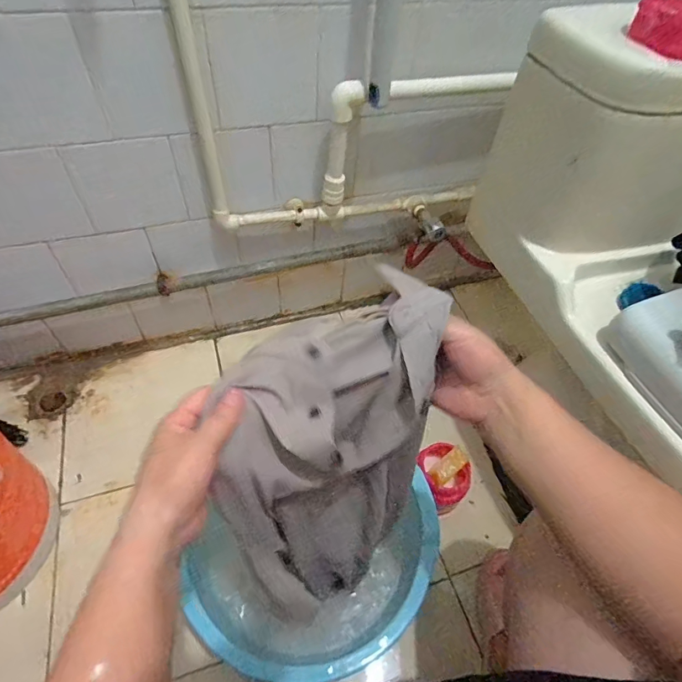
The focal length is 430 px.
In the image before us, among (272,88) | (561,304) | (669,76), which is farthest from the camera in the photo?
(272,88)

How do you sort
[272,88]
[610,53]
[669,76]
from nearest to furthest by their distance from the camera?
[669,76]
[610,53]
[272,88]

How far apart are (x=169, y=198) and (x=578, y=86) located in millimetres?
590

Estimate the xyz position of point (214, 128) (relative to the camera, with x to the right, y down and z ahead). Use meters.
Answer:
(-0.185, -0.313, 0.628)

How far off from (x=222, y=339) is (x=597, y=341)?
737mm

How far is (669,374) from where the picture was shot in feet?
1.400

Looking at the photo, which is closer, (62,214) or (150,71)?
(150,71)

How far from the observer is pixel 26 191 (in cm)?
62.7

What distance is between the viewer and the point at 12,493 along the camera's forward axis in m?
0.599

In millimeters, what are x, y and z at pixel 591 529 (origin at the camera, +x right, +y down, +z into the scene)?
(186, 140, 318)

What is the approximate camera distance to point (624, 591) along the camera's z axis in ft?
1.007

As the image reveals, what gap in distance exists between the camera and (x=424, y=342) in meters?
0.332

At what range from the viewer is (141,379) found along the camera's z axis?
2.981 feet

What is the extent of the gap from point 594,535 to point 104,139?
73.9cm

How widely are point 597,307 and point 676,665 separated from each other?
0.379 metres

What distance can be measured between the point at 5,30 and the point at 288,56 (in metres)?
0.333

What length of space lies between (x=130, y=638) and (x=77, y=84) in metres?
0.629

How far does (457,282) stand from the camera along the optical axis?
115.5 centimetres

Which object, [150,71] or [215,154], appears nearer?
[150,71]

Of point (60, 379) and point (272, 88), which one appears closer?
point (272, 88)

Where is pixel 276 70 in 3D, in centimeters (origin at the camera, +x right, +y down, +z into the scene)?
(-9.1, -38.4, 60.8)

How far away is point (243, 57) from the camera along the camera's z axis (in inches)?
22.96

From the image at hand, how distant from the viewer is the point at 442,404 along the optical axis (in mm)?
370
